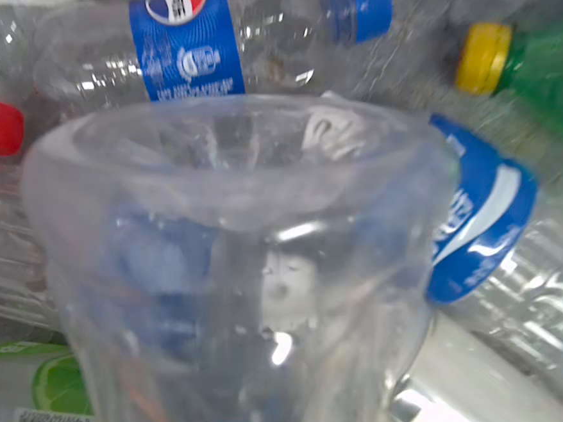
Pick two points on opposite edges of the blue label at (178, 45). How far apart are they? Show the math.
True size ~ 4.0 cm
Edge pixels: (138, 55), (233, 33)
Apparent size = sqrt((233 - 138)**2 + (55 - 33)**2) = 98 px
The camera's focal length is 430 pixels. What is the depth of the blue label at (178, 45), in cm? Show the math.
Distance from the camera = focal length * true size / apparent size = 430 * 4.0 / 98 = 17.6 cm
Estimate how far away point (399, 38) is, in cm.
22.8
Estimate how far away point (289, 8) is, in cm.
18.8
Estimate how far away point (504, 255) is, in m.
0.154
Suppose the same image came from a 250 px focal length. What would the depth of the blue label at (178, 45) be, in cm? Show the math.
Distance from the camera = focal length * true size / apparent size = 250 * 4.0 / 98 = 10.2 cm
